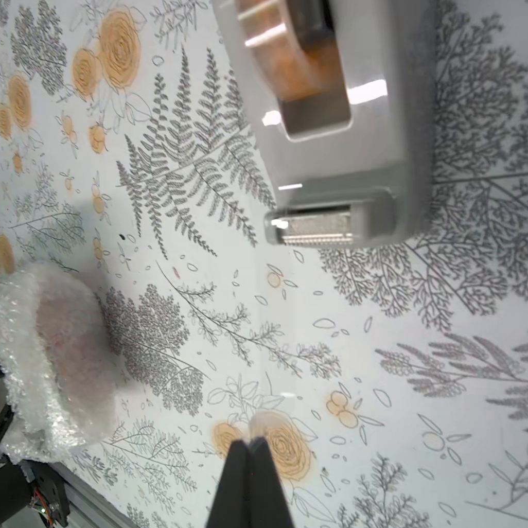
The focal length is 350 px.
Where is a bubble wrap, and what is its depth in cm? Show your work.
Pixel: (35, 326)
Edges: (17, 272), (72, 449)
Span in pixels = √((72 - 17)² + (449 - 272)²) = 185 px
Actual span ≈ 11.9 cm
Distance = focal length × actual span / span in pixels = 350 × 11.9 / 185 = 22.5 cm
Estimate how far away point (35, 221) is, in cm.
32.6
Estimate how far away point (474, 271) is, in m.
0.123
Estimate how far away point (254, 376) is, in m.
0.198
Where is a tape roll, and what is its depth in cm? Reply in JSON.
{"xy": [299, 73], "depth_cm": 10.3}
